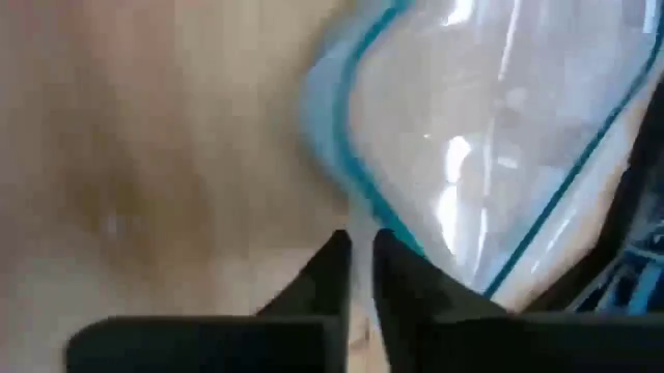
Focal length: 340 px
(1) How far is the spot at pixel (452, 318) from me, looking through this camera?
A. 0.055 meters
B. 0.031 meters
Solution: A
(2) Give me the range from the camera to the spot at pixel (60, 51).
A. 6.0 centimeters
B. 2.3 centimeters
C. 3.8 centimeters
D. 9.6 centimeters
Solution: A
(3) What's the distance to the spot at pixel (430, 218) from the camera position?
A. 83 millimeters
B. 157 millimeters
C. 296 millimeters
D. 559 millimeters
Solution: B
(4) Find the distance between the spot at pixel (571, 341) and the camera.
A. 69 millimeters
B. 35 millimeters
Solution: B
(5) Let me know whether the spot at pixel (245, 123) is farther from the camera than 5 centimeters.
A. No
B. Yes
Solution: B
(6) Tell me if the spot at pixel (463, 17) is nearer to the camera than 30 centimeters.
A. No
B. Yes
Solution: B
